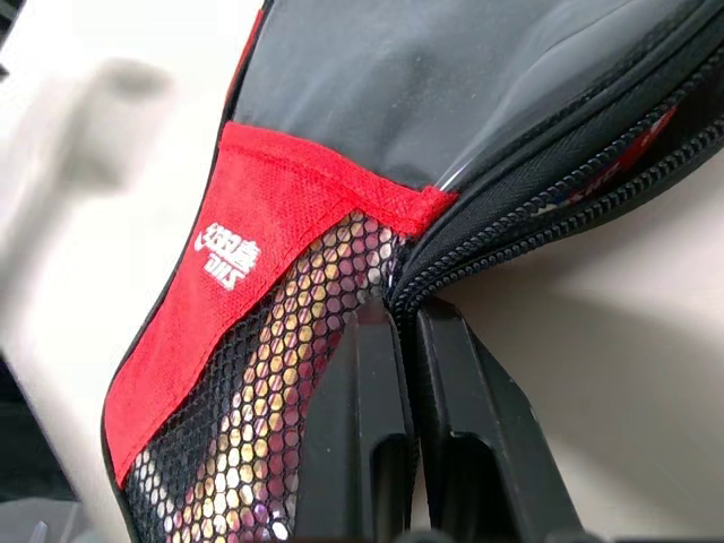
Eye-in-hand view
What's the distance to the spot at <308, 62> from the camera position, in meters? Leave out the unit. 0.138
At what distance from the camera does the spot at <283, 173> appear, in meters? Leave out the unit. 0.125
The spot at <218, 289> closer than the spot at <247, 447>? no
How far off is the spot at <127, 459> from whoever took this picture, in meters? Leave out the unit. 0.141
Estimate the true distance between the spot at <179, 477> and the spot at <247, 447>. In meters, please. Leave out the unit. 0.031
